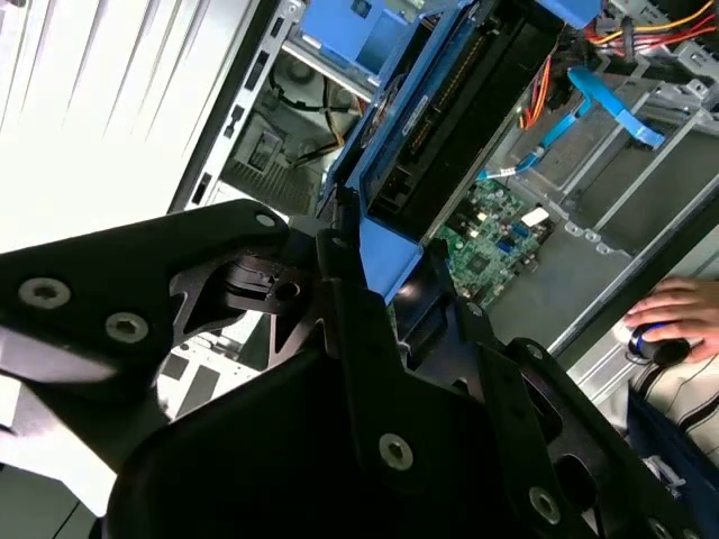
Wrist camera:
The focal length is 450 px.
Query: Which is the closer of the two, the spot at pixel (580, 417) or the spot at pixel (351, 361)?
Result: The spot at pixel (351, 361)
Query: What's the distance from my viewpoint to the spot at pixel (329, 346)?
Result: About 8.3 centimeters
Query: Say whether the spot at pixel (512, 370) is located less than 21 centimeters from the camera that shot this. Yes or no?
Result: Yes
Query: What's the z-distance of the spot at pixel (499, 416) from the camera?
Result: About 8.2 centimeters
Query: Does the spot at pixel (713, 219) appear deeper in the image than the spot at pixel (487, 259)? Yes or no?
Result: No
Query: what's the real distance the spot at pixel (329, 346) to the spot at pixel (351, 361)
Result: About 0.8 centimeters
